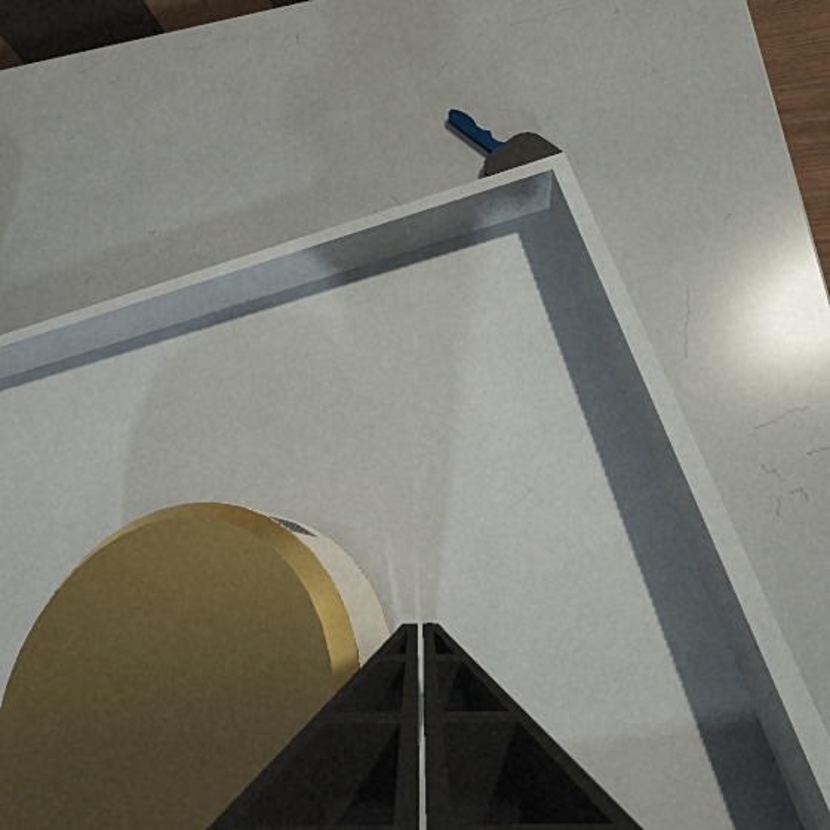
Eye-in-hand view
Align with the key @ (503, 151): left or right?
right
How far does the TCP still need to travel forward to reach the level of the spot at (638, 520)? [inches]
0.4 inches
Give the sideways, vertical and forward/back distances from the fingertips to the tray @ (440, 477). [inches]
right: 0.2 inches, up: 1.6 inches, forward: 0.9 inches
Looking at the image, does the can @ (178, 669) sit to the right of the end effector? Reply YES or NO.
NO
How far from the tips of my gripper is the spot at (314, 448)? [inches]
2.7 inches
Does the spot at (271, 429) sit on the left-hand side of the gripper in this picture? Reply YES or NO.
YES
